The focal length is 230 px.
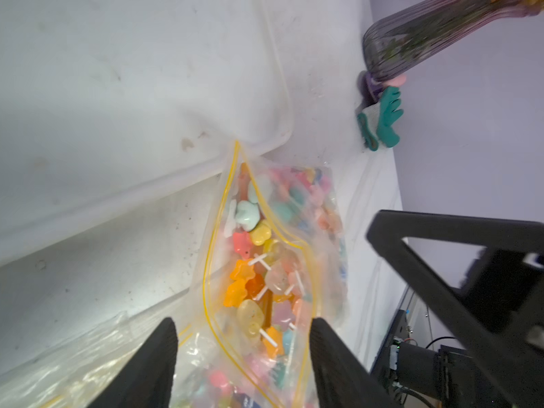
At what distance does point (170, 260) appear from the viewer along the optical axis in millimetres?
140

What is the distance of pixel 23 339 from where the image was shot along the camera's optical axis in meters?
0.087

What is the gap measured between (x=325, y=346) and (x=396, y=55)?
52.3 cm

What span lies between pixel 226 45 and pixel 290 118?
85mm

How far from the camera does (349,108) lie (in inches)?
15.29

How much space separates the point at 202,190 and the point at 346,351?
0.405 ft

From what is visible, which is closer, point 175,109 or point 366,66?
point 175,109

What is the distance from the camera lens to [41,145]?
0.306 feet

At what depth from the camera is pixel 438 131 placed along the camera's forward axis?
0.560 m

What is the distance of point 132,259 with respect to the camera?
0.402 feet

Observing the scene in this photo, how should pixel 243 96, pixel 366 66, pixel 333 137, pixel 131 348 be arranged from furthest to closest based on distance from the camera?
pixel 366 66, pixel 333 137, pixel 243 96, pixel 131 348

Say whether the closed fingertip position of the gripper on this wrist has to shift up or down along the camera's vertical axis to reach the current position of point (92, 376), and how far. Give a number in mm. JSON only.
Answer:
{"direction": "down", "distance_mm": 31}

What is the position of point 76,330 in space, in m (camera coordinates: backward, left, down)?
(-0.101, 0.095, 0.058)

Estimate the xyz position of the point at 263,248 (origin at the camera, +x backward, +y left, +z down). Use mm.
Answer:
(-187, 8, 34)

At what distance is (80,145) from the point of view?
0.342 feet

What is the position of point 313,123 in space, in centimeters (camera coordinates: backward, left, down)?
(-29.4, -5.0, -9.4)

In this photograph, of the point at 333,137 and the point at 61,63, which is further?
the point at 333,137

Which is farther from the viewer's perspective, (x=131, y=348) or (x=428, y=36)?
(x=428, y=36)

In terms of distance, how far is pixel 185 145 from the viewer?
5.87 inches

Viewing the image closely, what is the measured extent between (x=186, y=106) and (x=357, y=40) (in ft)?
1.387

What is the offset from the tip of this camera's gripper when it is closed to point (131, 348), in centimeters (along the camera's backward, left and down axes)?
(-2.4, 6.7, 2.5)

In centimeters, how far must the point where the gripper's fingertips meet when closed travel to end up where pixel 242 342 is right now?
9.6

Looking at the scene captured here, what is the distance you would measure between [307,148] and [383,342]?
0.349 metres

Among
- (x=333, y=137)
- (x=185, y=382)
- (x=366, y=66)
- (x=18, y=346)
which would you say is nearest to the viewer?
(x=18, y=346)

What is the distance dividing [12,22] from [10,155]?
0.056m

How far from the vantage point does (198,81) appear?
0.525 feet

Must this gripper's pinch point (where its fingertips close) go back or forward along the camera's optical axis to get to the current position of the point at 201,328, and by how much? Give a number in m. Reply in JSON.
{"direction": "forward", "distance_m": 0.058}
